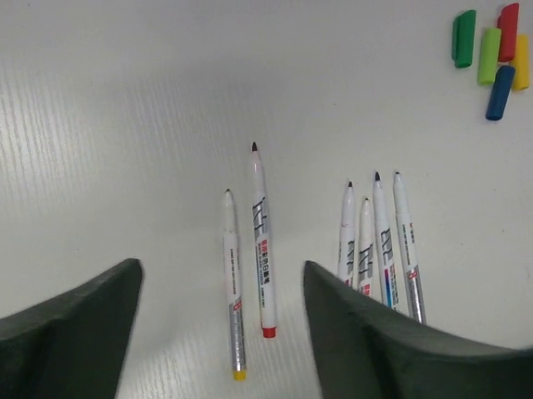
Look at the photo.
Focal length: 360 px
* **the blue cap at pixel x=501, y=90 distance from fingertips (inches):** 11
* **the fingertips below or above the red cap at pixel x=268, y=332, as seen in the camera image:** above
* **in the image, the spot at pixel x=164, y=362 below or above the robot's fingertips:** below
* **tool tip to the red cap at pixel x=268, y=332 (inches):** 5
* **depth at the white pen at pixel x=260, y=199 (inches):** 10
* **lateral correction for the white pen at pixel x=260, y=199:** right
